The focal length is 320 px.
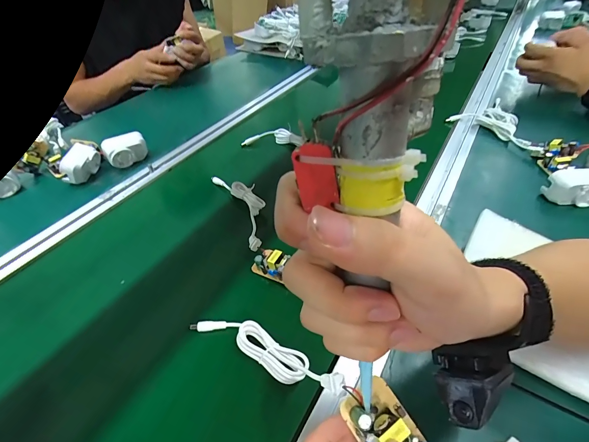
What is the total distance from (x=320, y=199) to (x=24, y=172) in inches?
25.78

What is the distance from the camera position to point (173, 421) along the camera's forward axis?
0.294m

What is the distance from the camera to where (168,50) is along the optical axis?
0.833 meters

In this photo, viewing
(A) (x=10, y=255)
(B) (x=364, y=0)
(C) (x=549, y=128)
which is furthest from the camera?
(C) (x=549, y=128)

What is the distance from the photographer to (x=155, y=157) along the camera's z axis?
32.85 inches

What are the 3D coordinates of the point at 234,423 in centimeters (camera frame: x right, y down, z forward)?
(-5.7, 19.4, 30.4)

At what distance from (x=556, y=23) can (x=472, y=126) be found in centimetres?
90.4

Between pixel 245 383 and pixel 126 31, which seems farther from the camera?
pixel 126 31

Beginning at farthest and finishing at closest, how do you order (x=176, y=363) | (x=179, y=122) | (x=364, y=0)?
1. (x=179, y=122)
2. (x=176, y=363)
3. (x=364, y=0)

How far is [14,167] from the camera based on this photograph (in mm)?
547

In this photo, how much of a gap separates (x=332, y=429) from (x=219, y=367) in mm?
154

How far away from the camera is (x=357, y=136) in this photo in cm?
11.1

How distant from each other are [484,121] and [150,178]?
0.637 metres

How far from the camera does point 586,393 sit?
26.6 centimetres

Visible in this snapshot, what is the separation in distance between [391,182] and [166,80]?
90.8 cm

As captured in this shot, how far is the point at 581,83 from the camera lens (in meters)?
0.681

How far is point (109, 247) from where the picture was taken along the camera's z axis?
95.9 cm

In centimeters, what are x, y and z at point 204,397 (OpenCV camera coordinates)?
(-8.9, 17.3, 31.1)

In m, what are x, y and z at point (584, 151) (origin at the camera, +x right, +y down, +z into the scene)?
(0.455, -0.109, 0.499)

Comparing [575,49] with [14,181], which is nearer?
[14,181]

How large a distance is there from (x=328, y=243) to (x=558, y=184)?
0.481 meters

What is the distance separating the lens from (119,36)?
36.26 inches

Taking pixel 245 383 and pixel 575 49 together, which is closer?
pixel 245 383
